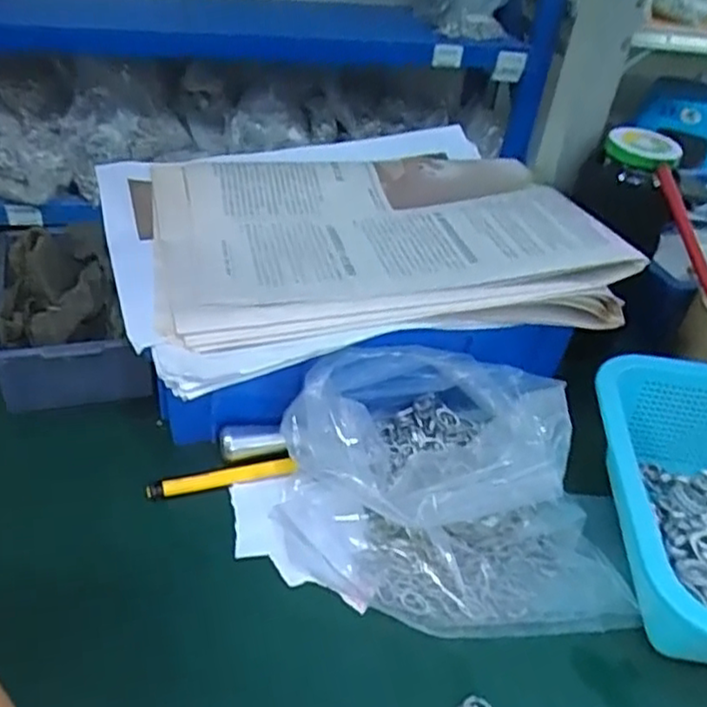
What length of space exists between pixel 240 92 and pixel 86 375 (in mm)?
1476

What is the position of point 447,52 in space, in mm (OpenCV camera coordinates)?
(208, -663, 1524)

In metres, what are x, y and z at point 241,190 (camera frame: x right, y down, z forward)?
(-0.077, -0.112, 0.476)

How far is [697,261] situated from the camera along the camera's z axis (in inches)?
17.81

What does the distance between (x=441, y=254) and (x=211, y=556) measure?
0.711 ft

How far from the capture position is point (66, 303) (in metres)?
0.456

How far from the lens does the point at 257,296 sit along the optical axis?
14.64 inches

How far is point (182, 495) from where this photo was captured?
405mm

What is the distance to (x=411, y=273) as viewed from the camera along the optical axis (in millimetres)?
392

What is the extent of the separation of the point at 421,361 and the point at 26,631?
253 mm

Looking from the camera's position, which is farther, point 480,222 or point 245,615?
point 480,222

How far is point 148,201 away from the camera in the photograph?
1.635 ft

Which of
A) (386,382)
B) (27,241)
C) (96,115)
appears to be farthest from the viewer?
(96,115)

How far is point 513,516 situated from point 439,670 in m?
0.092

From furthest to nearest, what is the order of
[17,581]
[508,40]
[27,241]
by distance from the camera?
[508,40] → [27,241] → [17,581]

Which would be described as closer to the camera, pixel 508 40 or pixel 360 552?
pixel 360 552

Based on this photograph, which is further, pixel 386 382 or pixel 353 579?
pixel 386 382

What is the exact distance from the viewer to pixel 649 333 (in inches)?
21.07

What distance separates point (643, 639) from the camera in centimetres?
36.4

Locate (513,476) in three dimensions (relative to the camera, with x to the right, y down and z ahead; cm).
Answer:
(8.0, 6.1, 34.3)

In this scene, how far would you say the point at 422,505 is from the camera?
0.344 metres

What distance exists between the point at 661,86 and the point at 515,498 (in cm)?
191.5

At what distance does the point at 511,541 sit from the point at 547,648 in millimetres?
57
